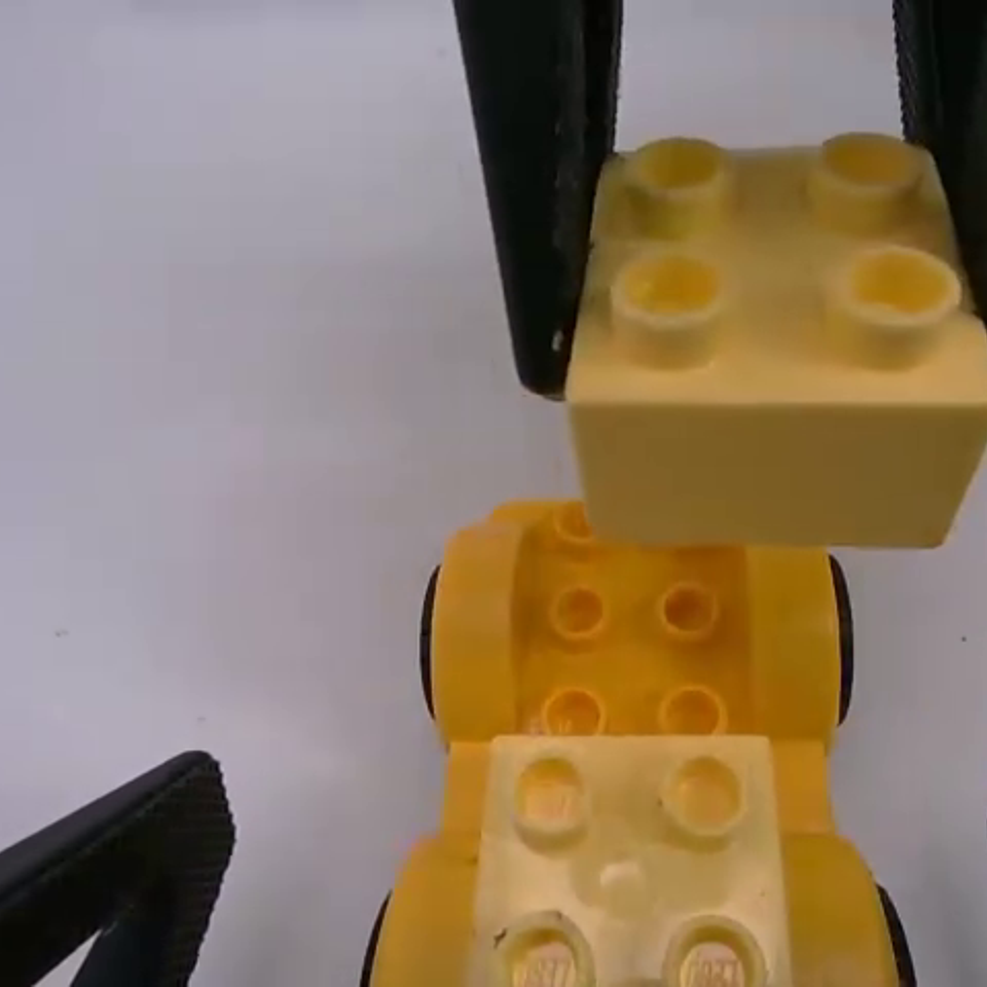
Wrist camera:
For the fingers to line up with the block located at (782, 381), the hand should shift 1.2 centimeters to the right.
